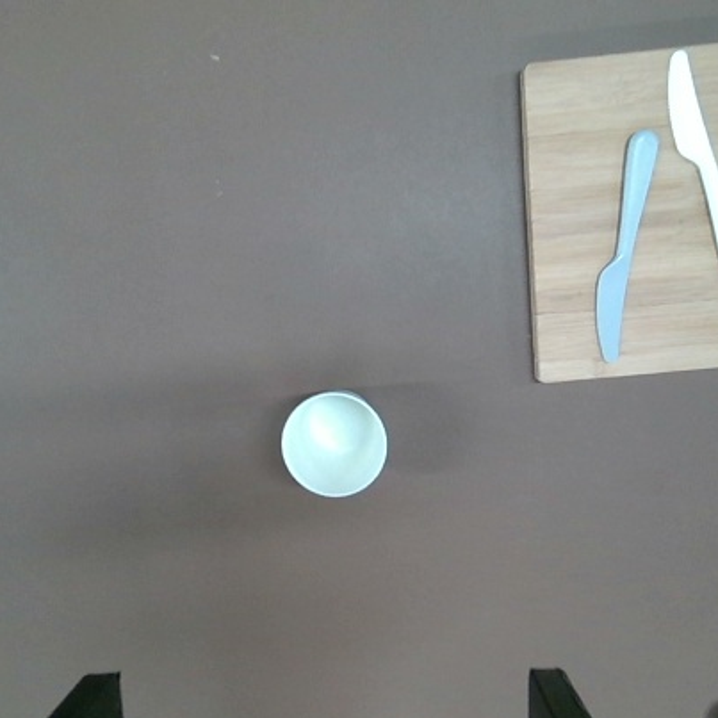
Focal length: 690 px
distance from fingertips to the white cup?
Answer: 405 millimetres
